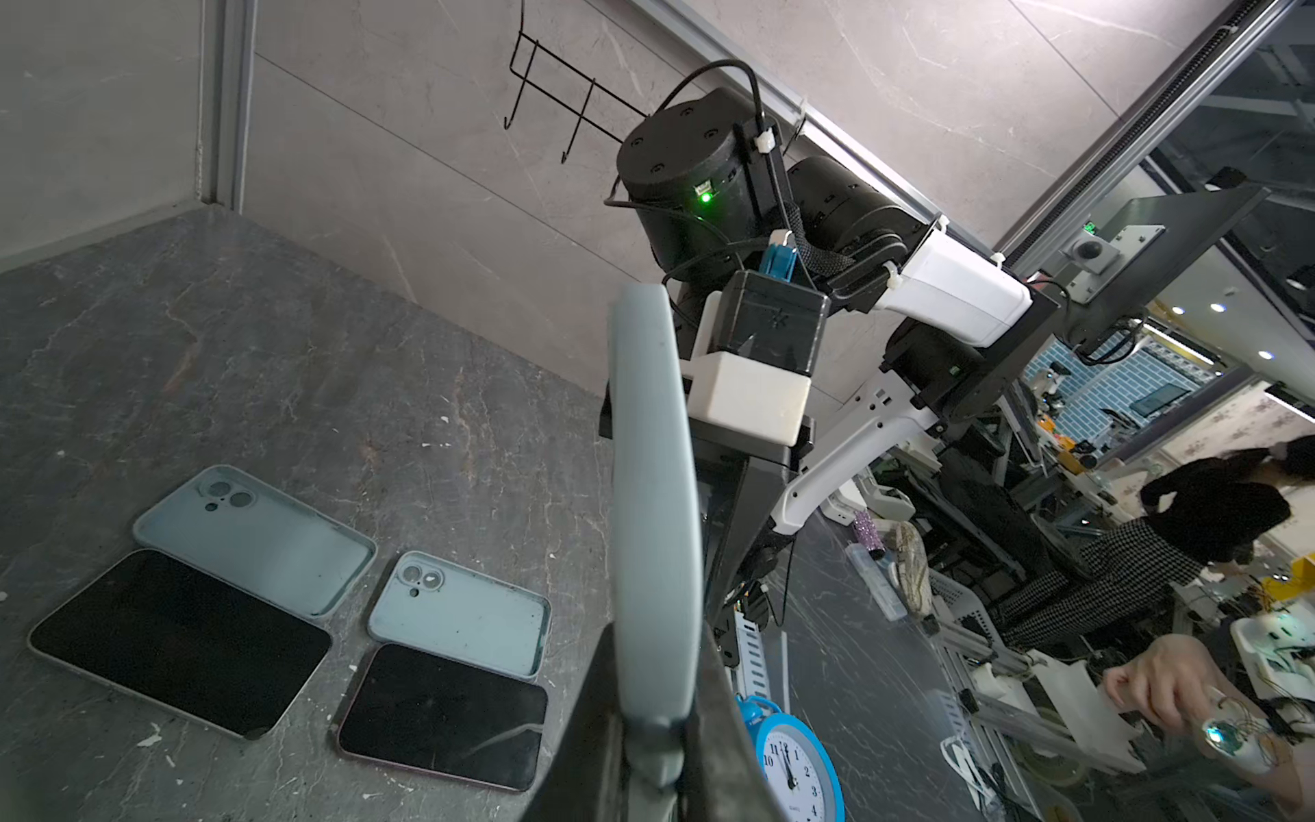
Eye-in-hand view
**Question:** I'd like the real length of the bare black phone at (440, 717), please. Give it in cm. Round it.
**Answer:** approximately 15 cm

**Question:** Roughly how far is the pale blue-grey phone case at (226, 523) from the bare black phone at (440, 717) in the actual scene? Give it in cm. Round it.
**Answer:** approximately 22 cm

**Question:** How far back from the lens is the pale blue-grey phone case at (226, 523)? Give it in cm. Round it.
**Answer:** approximately 37 cm

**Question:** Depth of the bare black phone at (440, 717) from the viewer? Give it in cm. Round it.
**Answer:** approximately 35 cm

